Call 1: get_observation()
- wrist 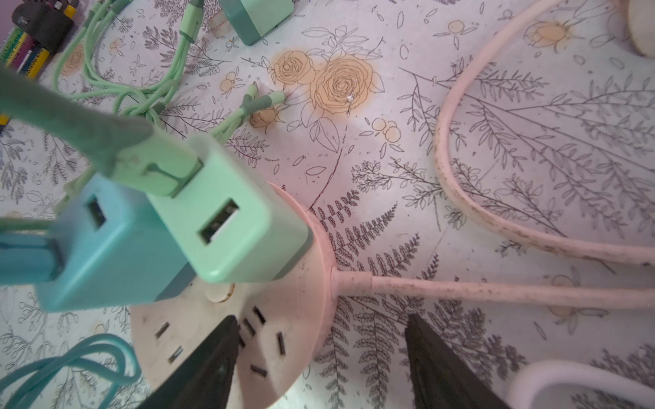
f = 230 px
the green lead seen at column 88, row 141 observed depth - 5.0 centimeters
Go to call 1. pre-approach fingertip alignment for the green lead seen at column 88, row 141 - 5.0 centimeters left, then 7.5 centimeters up
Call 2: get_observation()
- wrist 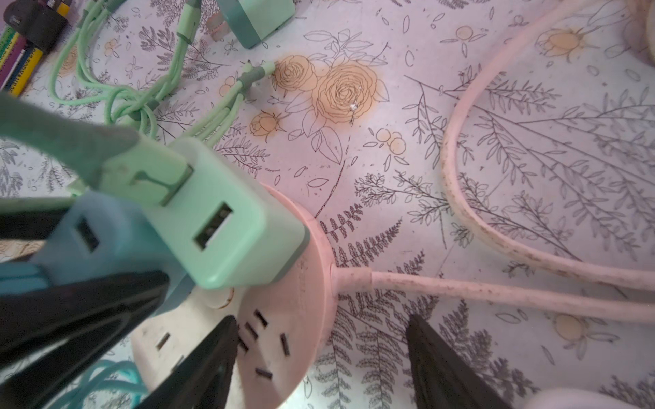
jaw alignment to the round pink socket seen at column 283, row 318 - 1.5 centimeters left, then 0.4 centimeters up
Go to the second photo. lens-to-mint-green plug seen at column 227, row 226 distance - 7.2 centimeters
